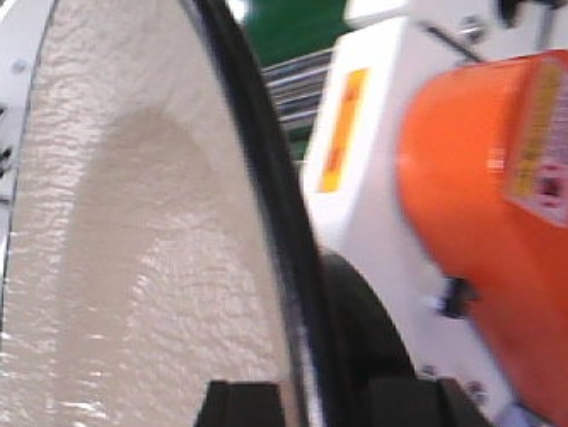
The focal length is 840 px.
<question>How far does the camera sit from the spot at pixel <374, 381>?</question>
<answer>0.108 m</answer>
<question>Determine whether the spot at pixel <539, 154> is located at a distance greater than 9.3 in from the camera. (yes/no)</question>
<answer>Yes</answer>
